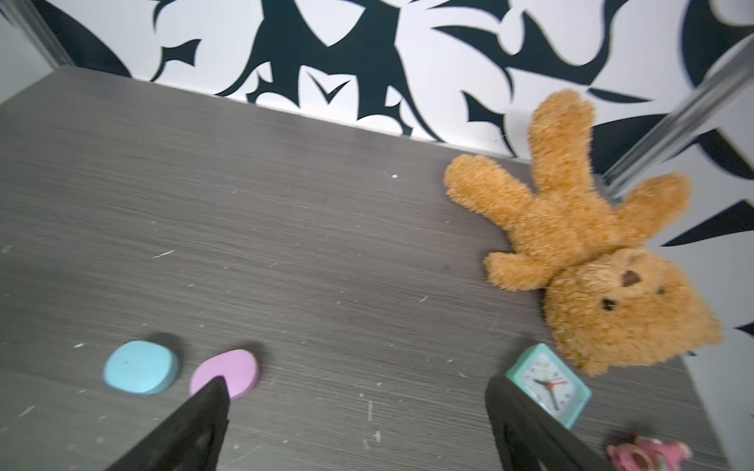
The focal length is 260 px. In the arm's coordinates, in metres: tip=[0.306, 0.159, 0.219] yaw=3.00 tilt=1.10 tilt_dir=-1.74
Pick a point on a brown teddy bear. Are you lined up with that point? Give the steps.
Brown teddy bear: pixel (626, 313)
Spot straight below the gripper: (355, 425)
Error right in the picture ≈ 0.271 m
Error up in the picture ≈ 0.087 m
Picture right, in the arm's axes = (cos(yaw), sin(yaw)) = (cos(3.00), sin(3.00)) = (-0.990, 0.141)
Picture up, in the arm's axes = (-sin(yaw), cos(yaw)) = (-0.141, -0.990)
Move = error right × picture right + error up × picture up = 0.271 × (-0.990, 0.141) + 0.087 × (-0.141, -0.990) = (-0.281, -0.048) m
New position = tip + move = (0.306, 0.159) + (-0.281, -0.048) = (0.025, 0.111) m
Distance to move = √((-0.281)² + (-0.048)²) = 0.285 m
Lined up (within 0.02 m)? 0.285 ≥ 0.02, so no
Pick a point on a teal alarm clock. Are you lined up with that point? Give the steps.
Teal alarm clock: pixel (540, 373)
Spot straight below the gripper: (355, 425)
Error right in the picture ≈ 0.194 m
Error up in the picture ≈ 0.043 m
Picture right, in the arm's axes = (cos(yaw), sin(yaw)) = (cos(3.00), sin(3.00)) = (-0.990, 0.141)
Picture up, in the arm's axes = (-sin(yaw), cos(yaw)) = (-0.141, -0.990)
Move = error right × picture right + error up × picture up = 0.194 × (-0.990, 0.141) + 0.043 × (-0.141, -0.990) = (-0.198, -0.015) m
New position = tip + move = (0.306, 0.159) + (-0.198, -0.015) = (0.108, 0.144) m
Distance to move = √((-0.198)² + (-0.015)²) = 0.199 m
Lined up (within 0.02 m)? 0.199 ≥ 0.02, so no
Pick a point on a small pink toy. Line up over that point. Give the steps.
Small pink toy: pixel (234, 365)
Spot straight below the gripper: (355, 425)
Error right in the picture ≈ -0.121 m
Error up in the picture ≈ 0.044 m
Picture right, in the arm's axes = (cos(yaw), sin(yaw)) = (cos(3.00), sin(3.00)) = (-0.990, 0.141)
Picture up, in the arm's axes = (-sin(yaw), cos(yaw)) = (-0.141, -0.990)
Move = error right × picture right + error up × picture up = -0.121 × (-0.990, 0.141) + 0.044 × (-0.141, -0.990) = (0.114, -0.061) m
New position = tip + move = (0.306, 0.159) + (0.114, -0.061) = (0.420, 0.098) m
Distance to move = √(0.114² + (-0.061)²) = 0.129 m
Lined up before moving (within 0.02 m)? 0.129 ≥ 0.02, so no
